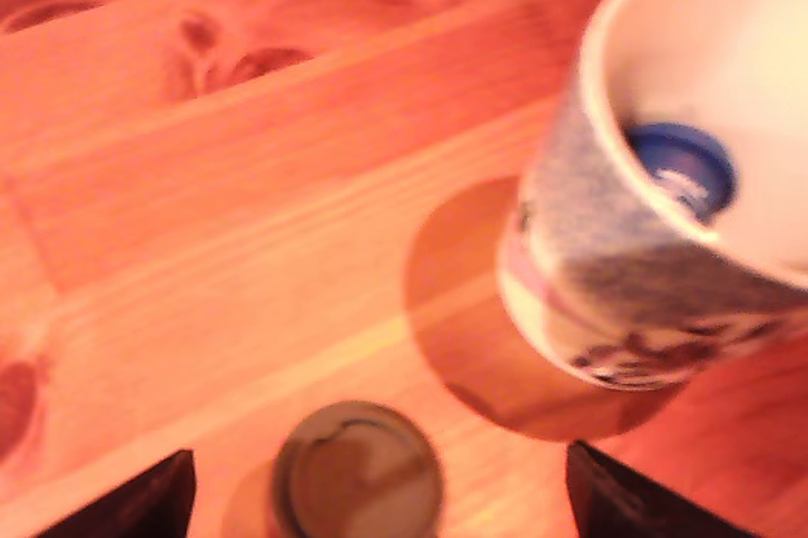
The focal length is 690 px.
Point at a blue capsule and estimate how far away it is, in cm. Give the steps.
Pixel: (682, 170)
Endpoints: (645, 124), (730, 202)
Apparent size = √((730 - 645)² + (202 - 124)²) = 115 px
True size ≈ 3.2 cm
Depth = focal length · true size / apparent size = 690 · 3.2 / 115 = 19.2 cm
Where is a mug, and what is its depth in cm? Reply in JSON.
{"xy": [623, 261], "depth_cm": 14.3}
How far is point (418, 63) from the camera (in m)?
0.237
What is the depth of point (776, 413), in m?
0.201
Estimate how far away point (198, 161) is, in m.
0.213
